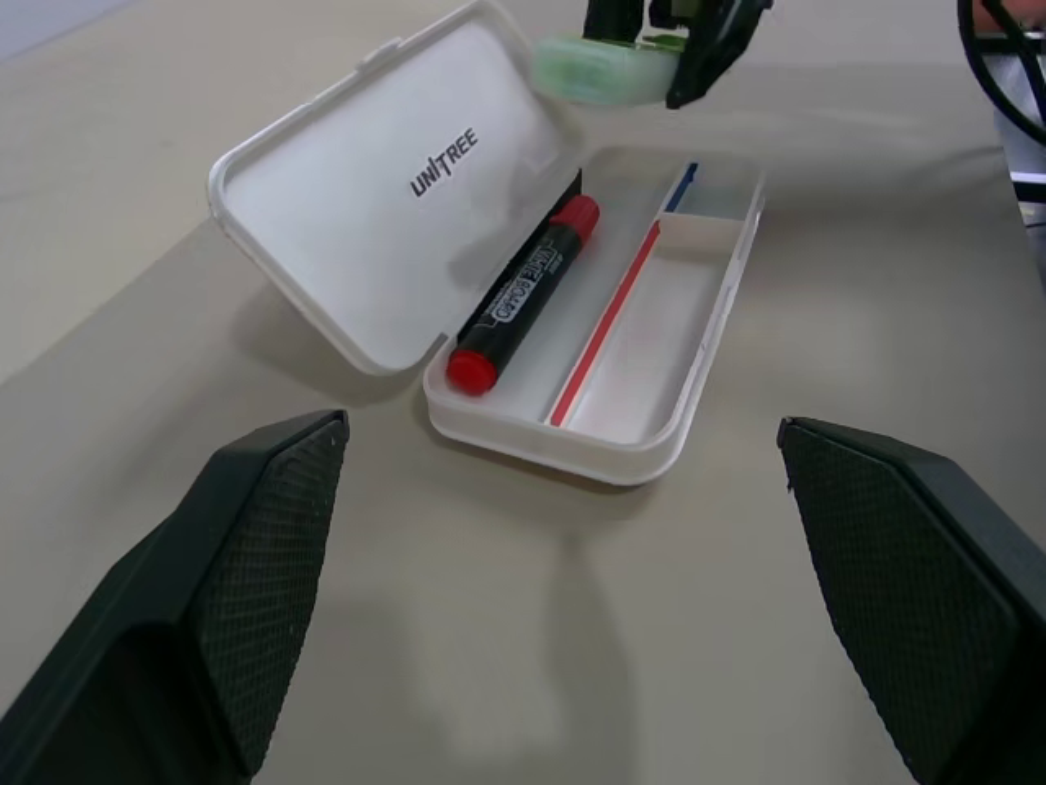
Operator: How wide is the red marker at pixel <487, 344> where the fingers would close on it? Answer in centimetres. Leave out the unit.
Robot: 1.7
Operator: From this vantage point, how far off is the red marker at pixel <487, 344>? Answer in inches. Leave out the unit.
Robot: 8.9
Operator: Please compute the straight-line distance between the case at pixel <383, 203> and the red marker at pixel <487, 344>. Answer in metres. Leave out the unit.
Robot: 0.061
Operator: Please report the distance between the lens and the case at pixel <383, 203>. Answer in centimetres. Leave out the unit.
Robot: 22.3
